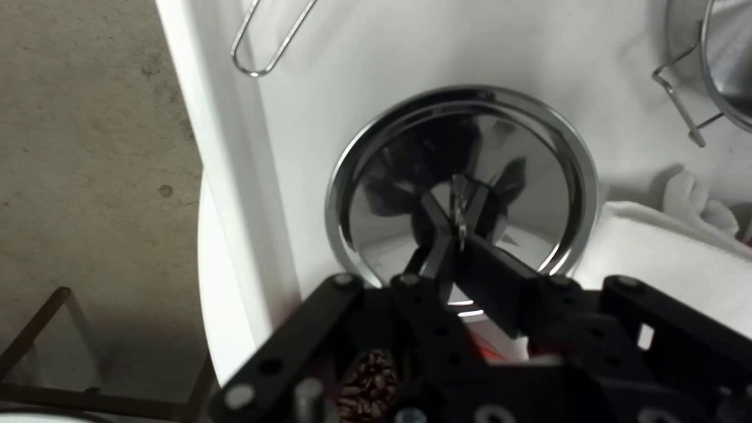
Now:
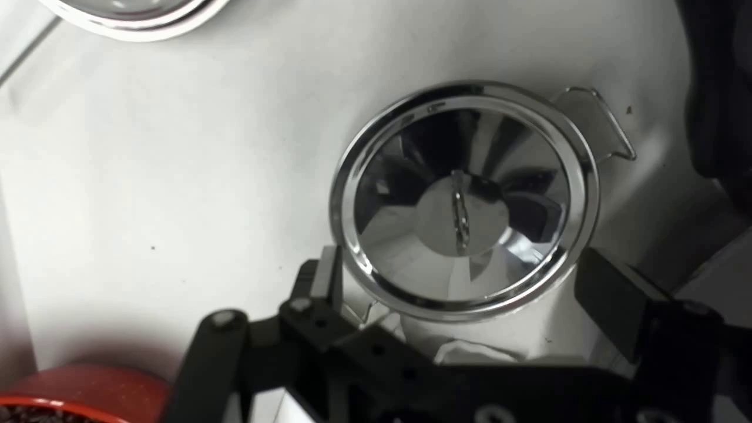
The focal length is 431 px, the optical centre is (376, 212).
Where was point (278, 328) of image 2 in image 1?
on the gripper
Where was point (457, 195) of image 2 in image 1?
moved
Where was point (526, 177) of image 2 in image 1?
moved
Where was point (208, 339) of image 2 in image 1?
on the gripper
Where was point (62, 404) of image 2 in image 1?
hidden
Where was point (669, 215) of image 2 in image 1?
out of view
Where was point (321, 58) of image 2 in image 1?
out of view
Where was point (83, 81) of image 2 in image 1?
[352, 19]
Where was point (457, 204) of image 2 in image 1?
moved
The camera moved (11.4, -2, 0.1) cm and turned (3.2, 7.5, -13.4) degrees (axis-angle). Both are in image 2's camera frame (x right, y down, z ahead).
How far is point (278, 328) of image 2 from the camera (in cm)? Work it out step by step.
Match in image 1: it moves with the camera, so can't triangulate
Depth by eye ≈ 11.3 cm
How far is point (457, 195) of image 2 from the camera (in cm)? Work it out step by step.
Match in image 1: it moved, so can't triangulate
Depth by eye ≈ 16.8 cm
